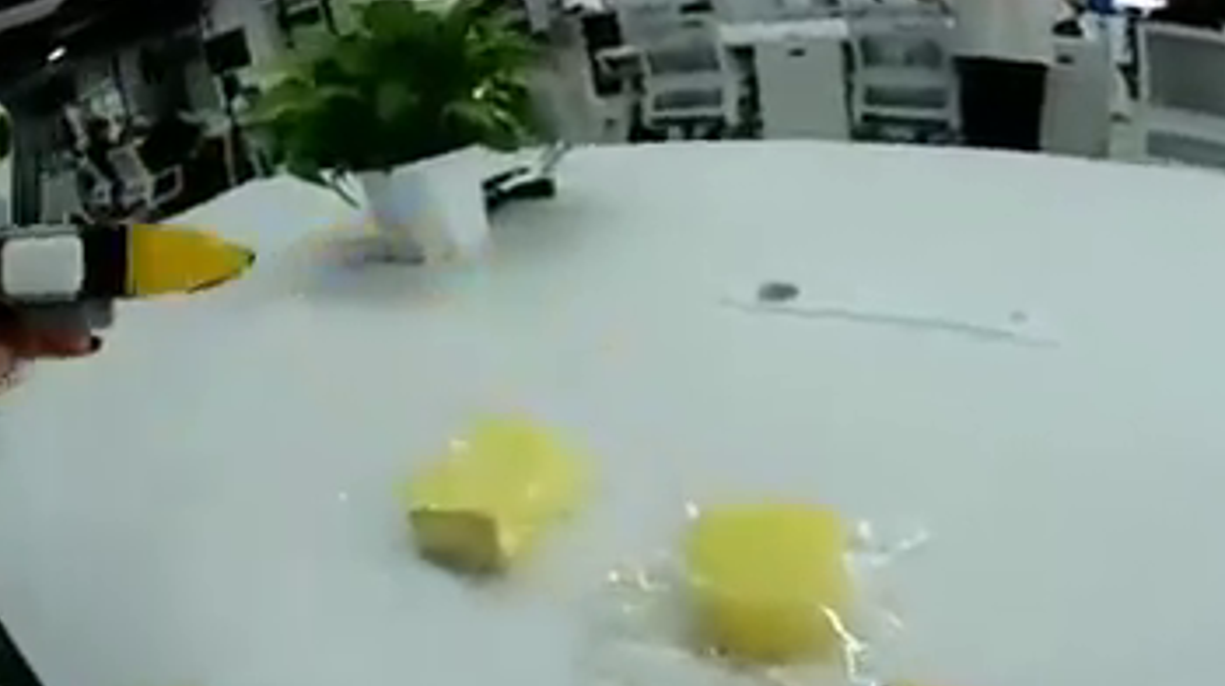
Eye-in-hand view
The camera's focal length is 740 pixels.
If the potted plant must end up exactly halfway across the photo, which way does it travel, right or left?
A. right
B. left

A

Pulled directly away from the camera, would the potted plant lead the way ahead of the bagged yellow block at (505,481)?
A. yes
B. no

A

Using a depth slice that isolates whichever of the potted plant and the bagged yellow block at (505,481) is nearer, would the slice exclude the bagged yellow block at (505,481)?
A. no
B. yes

A

